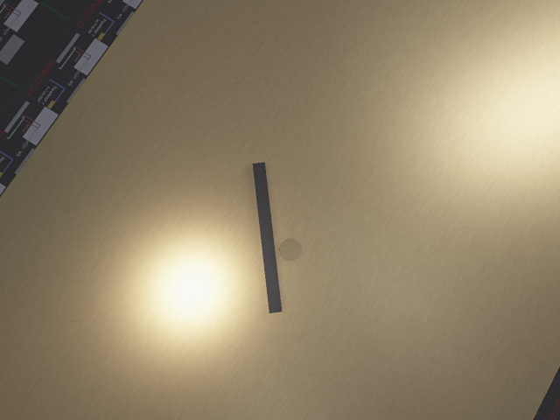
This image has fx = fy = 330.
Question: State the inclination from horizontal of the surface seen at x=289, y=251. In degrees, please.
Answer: 0°

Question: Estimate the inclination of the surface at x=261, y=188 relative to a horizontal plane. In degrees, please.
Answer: 0°

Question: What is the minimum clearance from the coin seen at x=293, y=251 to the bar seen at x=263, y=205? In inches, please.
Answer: 0.2 inches

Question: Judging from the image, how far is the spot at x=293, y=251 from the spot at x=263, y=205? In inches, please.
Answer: 2.4 inches

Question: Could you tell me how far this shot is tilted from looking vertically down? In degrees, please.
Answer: 6°

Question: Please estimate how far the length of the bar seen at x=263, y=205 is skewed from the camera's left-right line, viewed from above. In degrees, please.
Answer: 83°

